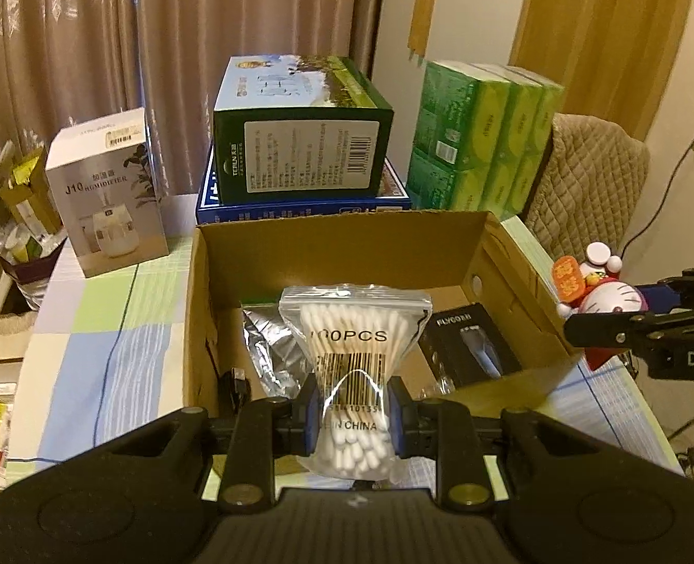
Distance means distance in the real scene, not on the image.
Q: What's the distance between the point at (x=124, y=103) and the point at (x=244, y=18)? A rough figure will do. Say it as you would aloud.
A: fifty-three centimetres
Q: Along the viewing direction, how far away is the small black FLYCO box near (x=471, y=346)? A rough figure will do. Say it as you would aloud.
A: thirty-nine centimetres
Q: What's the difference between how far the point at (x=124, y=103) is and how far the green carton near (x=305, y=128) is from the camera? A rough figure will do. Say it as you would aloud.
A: seventy-four centimetres
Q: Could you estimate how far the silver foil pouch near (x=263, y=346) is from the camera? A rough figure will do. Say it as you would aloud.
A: thirty-eight centimetres
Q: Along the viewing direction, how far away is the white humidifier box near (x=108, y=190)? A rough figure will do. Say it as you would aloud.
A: forty centimetres
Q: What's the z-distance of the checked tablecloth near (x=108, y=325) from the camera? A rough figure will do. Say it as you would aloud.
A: forty-one centimetres
